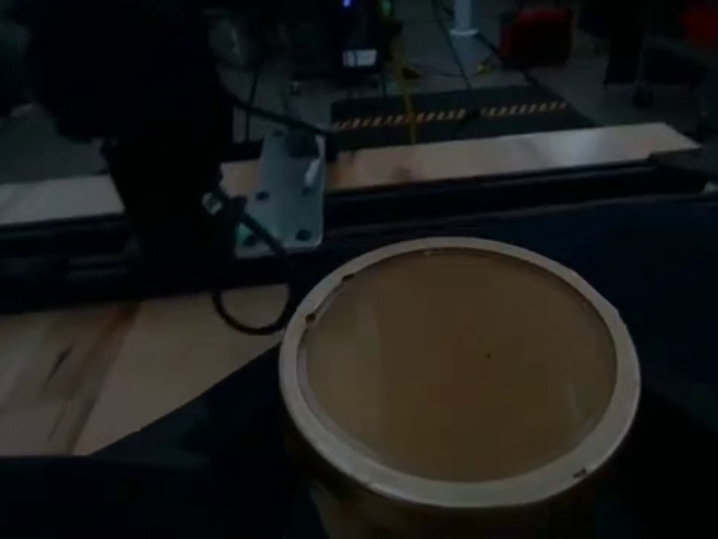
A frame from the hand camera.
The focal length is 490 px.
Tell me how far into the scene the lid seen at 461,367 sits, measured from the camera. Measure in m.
0.09
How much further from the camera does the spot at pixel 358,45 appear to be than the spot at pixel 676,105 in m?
0.81
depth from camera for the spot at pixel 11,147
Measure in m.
3.03
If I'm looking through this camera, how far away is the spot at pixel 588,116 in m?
2.53
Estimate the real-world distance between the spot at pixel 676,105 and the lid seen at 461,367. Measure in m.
3.15
